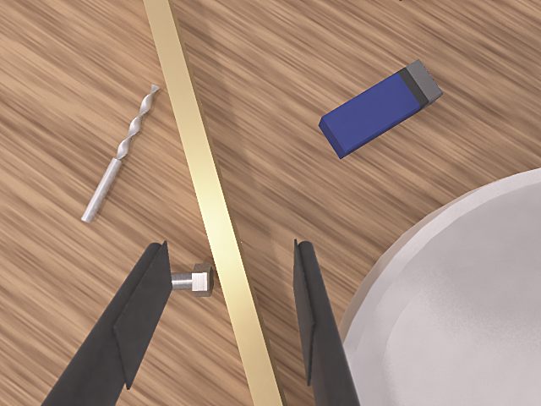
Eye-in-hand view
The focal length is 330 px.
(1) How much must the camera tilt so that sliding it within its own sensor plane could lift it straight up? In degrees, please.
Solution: approximately 83 degrees
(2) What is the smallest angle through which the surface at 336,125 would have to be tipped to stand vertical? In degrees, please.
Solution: approximately 89 degrees
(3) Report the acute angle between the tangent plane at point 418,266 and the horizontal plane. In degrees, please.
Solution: approximately 45 degrees
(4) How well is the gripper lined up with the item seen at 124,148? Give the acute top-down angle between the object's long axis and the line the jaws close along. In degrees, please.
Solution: approximately 65 degrees
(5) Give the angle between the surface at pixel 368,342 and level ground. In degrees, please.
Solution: approximately 45 degrees
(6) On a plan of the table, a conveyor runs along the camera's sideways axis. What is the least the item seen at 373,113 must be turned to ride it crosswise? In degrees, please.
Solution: approximately 59 degrees
